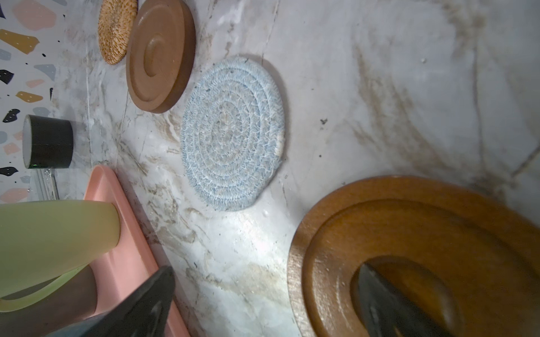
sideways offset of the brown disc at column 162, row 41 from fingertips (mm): 99 left
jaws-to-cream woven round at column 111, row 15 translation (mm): 202 left, then 143 up, then 251 forward
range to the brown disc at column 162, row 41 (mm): 185
